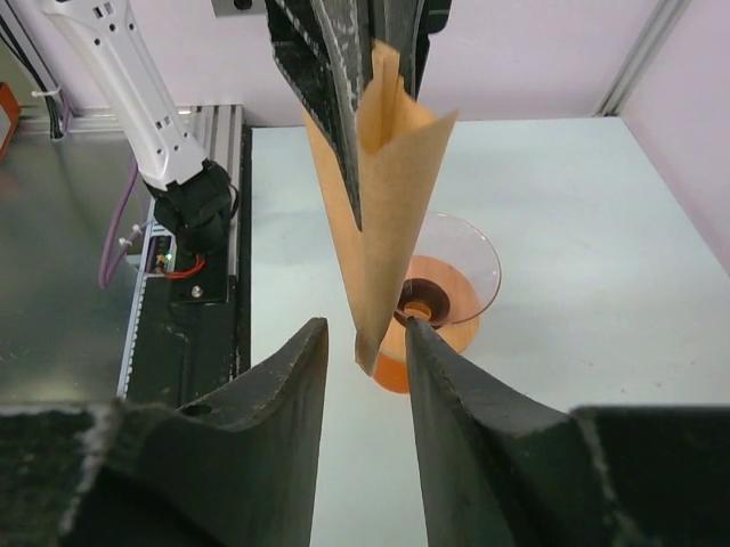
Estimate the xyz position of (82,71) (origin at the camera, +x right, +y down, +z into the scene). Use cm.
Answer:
(-46.5, -33.2, 71.4)

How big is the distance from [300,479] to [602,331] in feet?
1.947

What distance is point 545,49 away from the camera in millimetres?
789

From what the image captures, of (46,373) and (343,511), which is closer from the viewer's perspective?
(343,511)

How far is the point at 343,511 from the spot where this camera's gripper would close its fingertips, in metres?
0.384

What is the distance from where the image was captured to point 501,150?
0.780 meters

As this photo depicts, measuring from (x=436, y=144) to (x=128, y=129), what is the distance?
454 millimetres

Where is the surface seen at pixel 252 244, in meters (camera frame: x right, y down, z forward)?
(-0.168, -0.045, 0.638)

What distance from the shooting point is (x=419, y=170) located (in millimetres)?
104

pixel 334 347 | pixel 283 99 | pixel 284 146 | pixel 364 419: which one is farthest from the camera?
pixel 283 99

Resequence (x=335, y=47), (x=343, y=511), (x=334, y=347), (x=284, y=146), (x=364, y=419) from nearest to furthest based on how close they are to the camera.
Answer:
1. (x=335, y=47)
2. (x=343, y=511)
3. (x=364, y=419)
4. (x=334, y=347)
5. (x=284, y=146)

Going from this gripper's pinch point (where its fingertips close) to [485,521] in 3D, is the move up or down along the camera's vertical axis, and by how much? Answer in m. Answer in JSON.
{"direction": "down", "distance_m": 0.019}

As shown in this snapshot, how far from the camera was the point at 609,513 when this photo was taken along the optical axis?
0.034m

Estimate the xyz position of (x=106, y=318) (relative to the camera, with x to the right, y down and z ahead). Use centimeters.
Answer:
(-33.3, 5.4, 56.0)

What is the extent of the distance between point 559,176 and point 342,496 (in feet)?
1.993

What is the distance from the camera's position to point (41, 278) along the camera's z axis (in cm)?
58.8

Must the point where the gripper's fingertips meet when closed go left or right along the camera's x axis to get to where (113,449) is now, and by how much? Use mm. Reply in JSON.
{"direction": "left", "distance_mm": 19}

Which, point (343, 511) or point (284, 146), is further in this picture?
point (284, 146)

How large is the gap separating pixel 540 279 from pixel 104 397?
57.7cm

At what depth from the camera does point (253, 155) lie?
0.738 metres

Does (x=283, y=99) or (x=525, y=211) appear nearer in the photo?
(x=525, y=211)

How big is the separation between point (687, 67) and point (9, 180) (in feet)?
3.578

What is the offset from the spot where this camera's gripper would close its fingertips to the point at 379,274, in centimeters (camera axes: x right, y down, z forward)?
(0.4, -1.7, -2.3)

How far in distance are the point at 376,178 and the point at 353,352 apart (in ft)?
1.531

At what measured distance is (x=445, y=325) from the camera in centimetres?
41.9

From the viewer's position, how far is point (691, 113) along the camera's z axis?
0.718m

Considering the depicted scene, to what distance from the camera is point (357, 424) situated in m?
0.508
